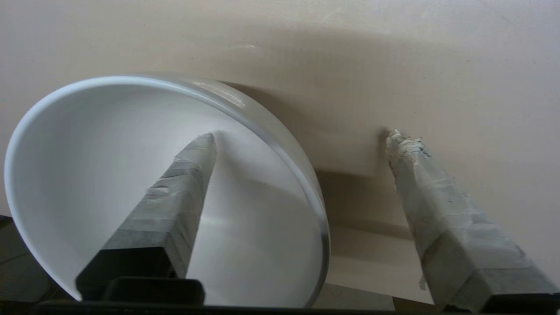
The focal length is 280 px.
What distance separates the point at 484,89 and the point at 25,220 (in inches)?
7.57

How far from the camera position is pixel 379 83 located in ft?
0.417

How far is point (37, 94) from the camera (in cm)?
15.3

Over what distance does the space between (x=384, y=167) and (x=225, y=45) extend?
0.098m

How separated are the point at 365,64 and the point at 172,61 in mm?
91

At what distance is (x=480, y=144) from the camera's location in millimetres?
132

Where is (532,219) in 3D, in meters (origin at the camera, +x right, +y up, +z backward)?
(0.129, -0.032, -0.144)

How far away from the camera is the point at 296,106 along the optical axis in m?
0.136

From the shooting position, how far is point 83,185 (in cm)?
12.3

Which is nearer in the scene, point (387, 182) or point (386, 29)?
point (386, 29)

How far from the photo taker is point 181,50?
13.3cm

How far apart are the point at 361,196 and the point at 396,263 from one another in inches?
2.05

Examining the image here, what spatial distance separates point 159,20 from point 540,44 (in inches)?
6.38

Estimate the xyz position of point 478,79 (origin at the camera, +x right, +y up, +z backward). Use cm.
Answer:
(8.5, 3.4, -12.1)

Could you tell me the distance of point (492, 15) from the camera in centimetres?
11.1

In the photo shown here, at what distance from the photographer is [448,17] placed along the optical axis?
0.371 feet

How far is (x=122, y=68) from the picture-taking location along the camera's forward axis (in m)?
0.141

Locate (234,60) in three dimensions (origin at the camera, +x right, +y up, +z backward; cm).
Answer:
(-2.2, 4.6, -13.1)

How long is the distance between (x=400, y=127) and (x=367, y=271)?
0.093 meters
